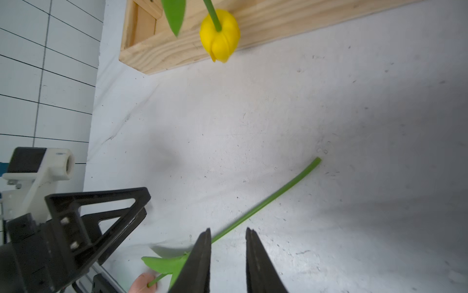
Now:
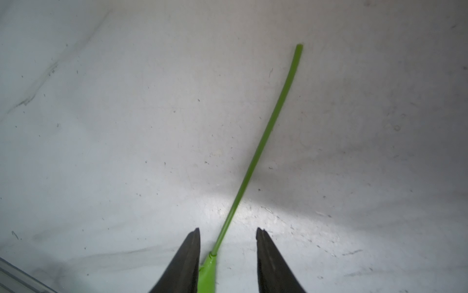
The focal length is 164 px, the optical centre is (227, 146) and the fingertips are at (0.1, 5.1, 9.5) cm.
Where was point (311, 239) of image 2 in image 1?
[272, 238]
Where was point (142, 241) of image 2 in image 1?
[164, 235]
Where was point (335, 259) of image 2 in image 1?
[291, 258]
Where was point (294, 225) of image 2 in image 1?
[261, 227]
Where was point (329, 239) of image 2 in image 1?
[285, 239]
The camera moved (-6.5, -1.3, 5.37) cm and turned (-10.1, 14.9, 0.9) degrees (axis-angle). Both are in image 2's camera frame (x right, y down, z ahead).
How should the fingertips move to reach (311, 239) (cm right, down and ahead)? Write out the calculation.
Match in image 1: (272, 238)
Lens distortion: small
Corrected for the turn = (272, 238) rotated by (10.1, -14.9, -0.9) degrees = (228, 200)
Shift in x = 228 - 311 = -83 px
Pixels from centre = 228 - 227 = 1 px
Depth = (focal length × move right - pixels from centre × move ahead) / shift = (164 × (-6.5) - 1 × 5.37) / (-83) = (-1066 - 5.37) / (-83) = -1071.37 / (-83) = 12.9 cm
Right of the camera ≈ 6.6 cm
Down from the camera ≈ 6.8 cm
From the fingertips = (right, down, depth) - fingertips = (6.6, 6.8, 12.9) - (0.1, 5.1, 9.5) = (6.5, 1.7, 3.4) cm
Would the fingertips close on that exact spot? no
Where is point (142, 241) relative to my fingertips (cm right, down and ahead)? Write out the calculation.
Match in image 1: (164, 235)
Lens distortion: small
Corrected for the turn = (164, 235) rotated by (10.1, -14.9, -0.9) degrees = (118, 211)
Shift in y = 211 - 241 = -30 px
Pixels from centre = 211 - 146 = 65 px
Depth = (focal length × move down - pixels from centre × move ahead) / shift = (164 × (-1.3) - 65 × 5.37) / (-30) = (-213.2 - 349.05) / (-30) = -562.25 / (-30) = 18.7 cm
Right of the camera ≈ -9.7 cm
Down from the camera ≈ 10.1 cm
From the fingertips = (right, down, depth) - fingertips = (-9.7, 10.1, 18.7) - (0.1, 5.1, 9.5) = (-9.8, 5.0, 9.2) cm
Would the fingertips close on that exact spot? no
